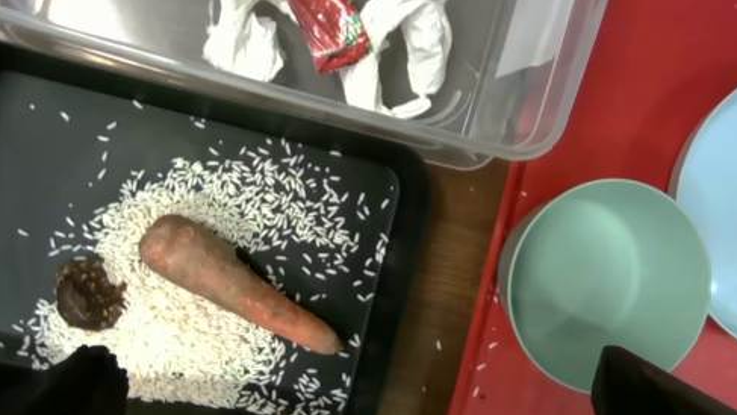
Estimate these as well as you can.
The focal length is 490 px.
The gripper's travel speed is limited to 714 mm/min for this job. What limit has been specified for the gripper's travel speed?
The gripper's travel speed is limited to 714 mm/min.

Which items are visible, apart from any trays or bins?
Carrot, white rice, green bowl, light blue dish, red wrapper, crumpled white tissue

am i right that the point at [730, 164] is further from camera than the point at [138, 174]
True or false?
true

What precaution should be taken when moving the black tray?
It should be kept level so that its loose contents do not spill.

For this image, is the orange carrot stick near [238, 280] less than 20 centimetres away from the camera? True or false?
false

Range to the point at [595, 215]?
Roughly 31 centimetres.

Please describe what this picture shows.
A carrot and a dark brown lump lie among scattered rice on a black tray, beside a clear plastic bin holding white tissue and a red wrapper, and a red surface with a green bowl and a light blue dish.

